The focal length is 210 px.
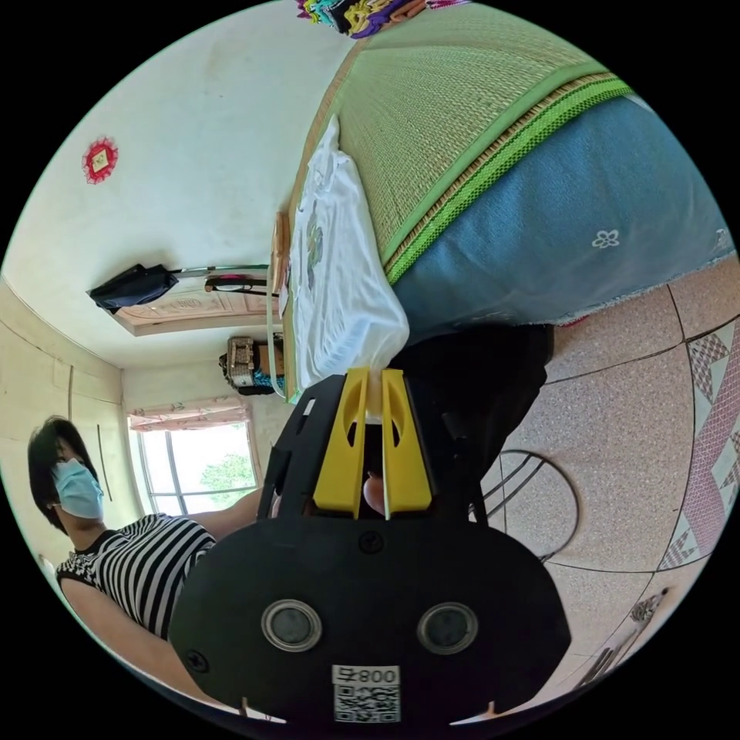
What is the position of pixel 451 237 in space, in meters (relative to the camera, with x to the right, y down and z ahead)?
(0.062, -0.110, 0.144)

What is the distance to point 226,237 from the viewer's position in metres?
1.15

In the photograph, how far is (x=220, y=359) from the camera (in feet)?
9.28

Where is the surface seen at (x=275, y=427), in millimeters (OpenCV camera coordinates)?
(-1682, 875, 3443)

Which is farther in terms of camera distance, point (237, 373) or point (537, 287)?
point (237, 373)

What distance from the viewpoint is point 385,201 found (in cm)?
19.9

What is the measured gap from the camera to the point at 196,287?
58.89 inches

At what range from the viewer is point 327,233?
40.5 cm

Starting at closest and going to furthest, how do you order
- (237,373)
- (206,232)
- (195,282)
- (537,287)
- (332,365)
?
(537,287)
(332,365)
(206,232)
(195,282)
(237,373)

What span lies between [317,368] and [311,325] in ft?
0.43

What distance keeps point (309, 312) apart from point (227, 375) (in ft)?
8.93

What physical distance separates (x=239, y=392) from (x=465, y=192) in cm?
376.6

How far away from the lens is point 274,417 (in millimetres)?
3457

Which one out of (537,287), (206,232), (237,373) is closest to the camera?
(537,287)

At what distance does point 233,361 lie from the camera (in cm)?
260.0

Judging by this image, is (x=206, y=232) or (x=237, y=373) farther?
(x=237, y=373)

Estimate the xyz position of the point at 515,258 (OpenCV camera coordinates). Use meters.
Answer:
(0.118, -0.098, 0.140)

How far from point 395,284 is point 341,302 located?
0.13 m

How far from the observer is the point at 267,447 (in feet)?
10.81

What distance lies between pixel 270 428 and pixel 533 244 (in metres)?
3.92

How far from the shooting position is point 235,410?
3.17 m

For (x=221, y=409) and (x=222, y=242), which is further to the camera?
(x=221, y=409)

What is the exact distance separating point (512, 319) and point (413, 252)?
271 millimetres
